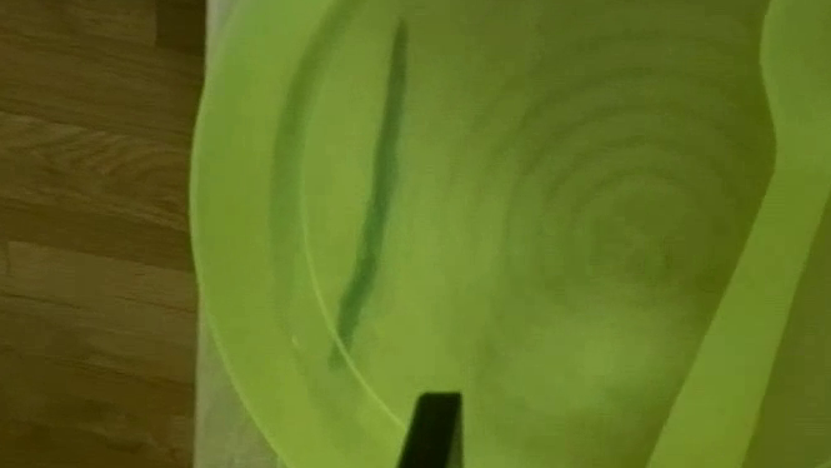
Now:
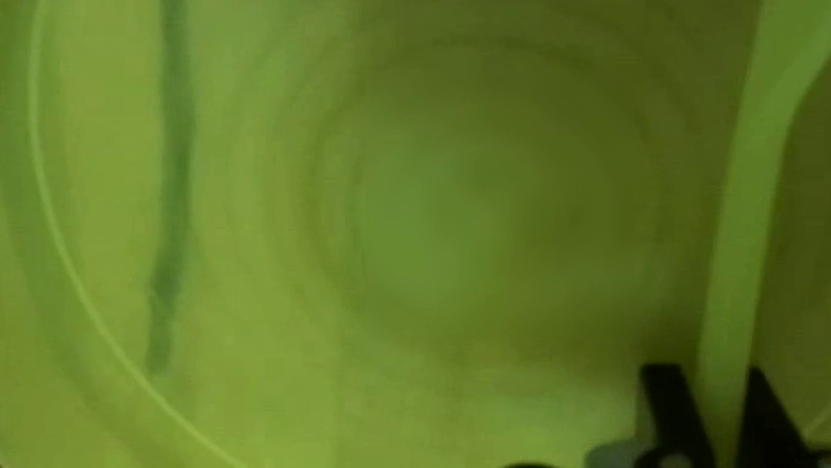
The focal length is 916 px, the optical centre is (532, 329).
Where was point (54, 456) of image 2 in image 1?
[269, 425]
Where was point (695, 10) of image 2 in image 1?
[778, 111]
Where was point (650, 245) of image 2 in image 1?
[733, 283]
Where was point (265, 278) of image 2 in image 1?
[433, 297]
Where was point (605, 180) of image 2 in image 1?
[701, 232]
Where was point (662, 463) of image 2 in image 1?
on the gripper
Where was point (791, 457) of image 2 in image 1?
on the gripper
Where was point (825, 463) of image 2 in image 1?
on the gripper
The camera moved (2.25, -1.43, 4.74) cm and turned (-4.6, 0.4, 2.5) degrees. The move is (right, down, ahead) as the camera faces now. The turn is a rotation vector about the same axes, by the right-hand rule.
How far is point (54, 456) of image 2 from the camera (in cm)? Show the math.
Same point in image 1: (269, 425)
Lens distortion: small
With the camera's turn undone = (269, 425) rotated by (4.6, -0.4, -2.5) degrees = (266, 363)
Parallax in x = 266 - 54 = 212 px
Pixels from centre = 266 - 532 = -266 px
Depth = (focal length * move right - pixels from centre * move ahead) / parallax = (916 * 2.25 - (-266) * 4.74) / 212 = (2061 - (-1260.84)) / 212 = 3321.84 / 212 = 15.7 cm
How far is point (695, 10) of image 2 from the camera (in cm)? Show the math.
Same point in image 1: (778, 111)
Lens distortion: small
With the camera's turn undone = (778, 111) rotated by (4.6, -0.4, -2.5) degrees = (765, 21)
Parallax in x = 765 - 695 = 70 px
Pixels from centre = 765 - 532 = 233 px
Depth = (focal length * move right - pixels from centre * move ahead) / parallax = (916 * 2.25 - 233 * 4.74) / 70 = (2061 - 1104.42) / 70 = 956.58 / 70 = 13.7 cm
